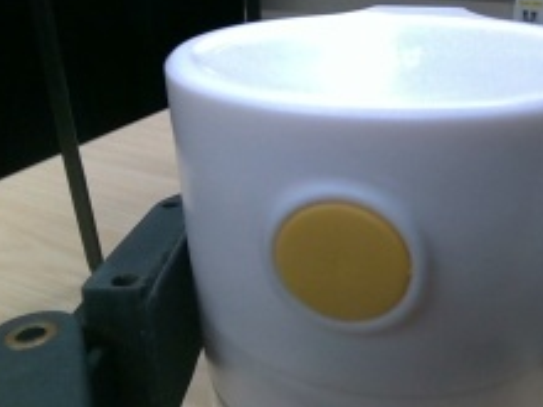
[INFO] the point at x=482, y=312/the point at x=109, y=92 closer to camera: The point at x=482, y=312
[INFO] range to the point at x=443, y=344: 6 centimetres
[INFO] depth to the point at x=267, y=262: 6 centimetres
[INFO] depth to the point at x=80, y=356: 6 centimetres
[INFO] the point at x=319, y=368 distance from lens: 7 centimetres
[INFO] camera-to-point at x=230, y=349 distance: 7 centimetres
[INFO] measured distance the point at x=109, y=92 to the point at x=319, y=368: 167 centimetres
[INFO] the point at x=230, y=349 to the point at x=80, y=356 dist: 2 centimetres
